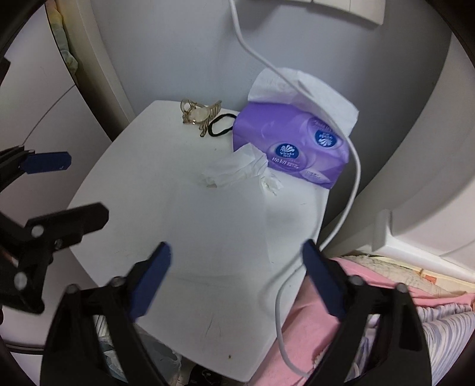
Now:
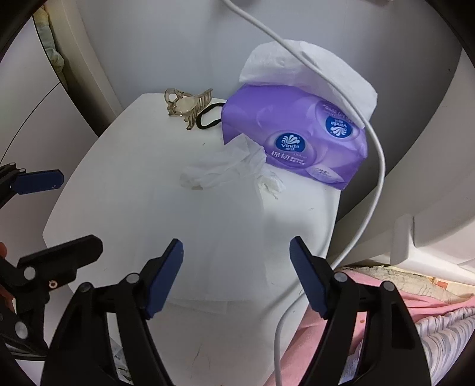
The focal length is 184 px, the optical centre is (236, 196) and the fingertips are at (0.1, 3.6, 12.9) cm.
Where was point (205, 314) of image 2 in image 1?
[217, 288]
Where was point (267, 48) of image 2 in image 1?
[270, 74]
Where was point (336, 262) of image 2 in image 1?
[321, 246]
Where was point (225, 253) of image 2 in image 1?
[235, 238]
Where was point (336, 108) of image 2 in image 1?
[324, 123]
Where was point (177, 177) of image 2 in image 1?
[194, 176]
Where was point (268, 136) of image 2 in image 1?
[270, 145]
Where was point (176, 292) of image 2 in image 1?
[192, 270]
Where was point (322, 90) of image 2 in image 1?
[313, 109]
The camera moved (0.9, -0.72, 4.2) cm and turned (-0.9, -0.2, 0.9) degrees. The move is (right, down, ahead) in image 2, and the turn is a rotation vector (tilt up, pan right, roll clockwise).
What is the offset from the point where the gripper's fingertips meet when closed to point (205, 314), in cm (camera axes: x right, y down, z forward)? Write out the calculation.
Same point in image 1: (217, 288)
Lens distortion: too large to triangulate
Estimated depth ≈ 12.8 cm
Right of the camera ≈ -2.6 cm
Down from the camera ≈ 9.9 cm
Offset = (right, down, depth) - fingertips = (-2.6, 9.9, 12.8) - (0.1, 3.6, 12.9) = (-2.7, 6.3, -0.1) cm
Between the fingers? no
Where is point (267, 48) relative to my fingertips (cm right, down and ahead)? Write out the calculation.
Same point in image 1: (270, 74)
Lens distortion: too large to triangulate
Estimated depth ≈ 11.5 cm
Right of the camera ≈ 2.6 cm
Down from the camera ≈ -12.4 cm
Offset = (right, down, depth) - fingertips = (2.6, -12.4, 11.5) - (0.1, 3.6, 12.9) = (2.5, -16.0, -1.4) cm
Between the fingers? no
